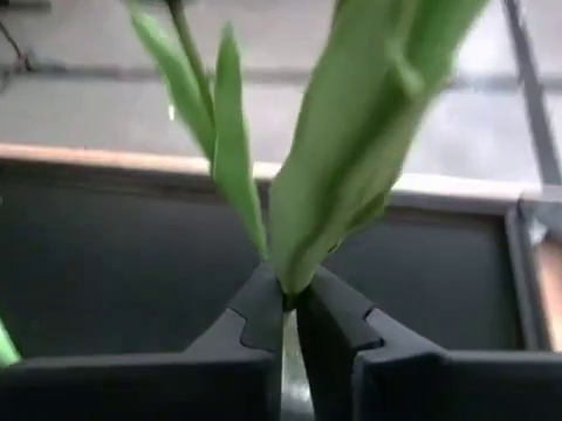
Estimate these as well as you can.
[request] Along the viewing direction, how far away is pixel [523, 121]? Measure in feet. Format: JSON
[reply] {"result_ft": 5.4}
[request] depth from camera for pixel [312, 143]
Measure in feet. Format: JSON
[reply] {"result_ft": 0.2}
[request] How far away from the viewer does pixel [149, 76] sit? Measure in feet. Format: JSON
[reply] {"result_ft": 6.9}
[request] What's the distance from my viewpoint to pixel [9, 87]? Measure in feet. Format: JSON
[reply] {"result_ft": 7.2}
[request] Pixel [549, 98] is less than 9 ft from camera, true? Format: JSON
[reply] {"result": true}
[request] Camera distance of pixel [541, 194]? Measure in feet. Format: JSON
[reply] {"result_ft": 1.3}
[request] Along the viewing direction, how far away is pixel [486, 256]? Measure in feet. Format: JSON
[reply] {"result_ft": 1.2}
